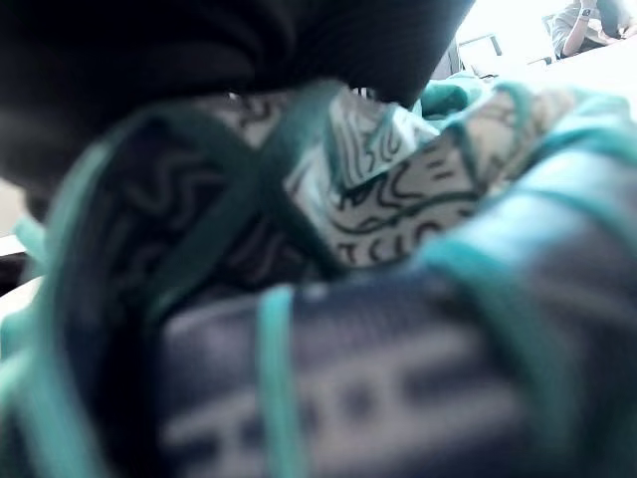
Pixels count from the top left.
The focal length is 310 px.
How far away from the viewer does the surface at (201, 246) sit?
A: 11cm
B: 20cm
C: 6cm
C
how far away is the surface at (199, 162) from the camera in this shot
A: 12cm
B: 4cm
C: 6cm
C
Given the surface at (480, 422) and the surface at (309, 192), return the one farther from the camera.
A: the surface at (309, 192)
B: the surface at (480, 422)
A
